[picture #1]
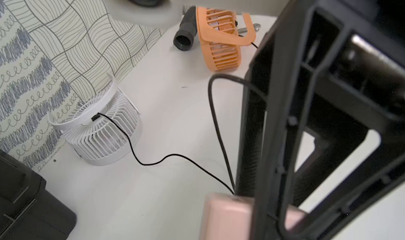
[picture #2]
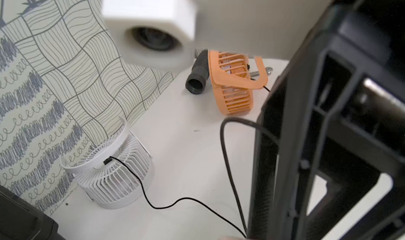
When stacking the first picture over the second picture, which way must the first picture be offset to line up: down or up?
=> Down.
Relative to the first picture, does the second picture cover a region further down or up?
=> Up.
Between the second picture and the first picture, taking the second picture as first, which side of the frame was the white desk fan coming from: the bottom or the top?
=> The bottom.
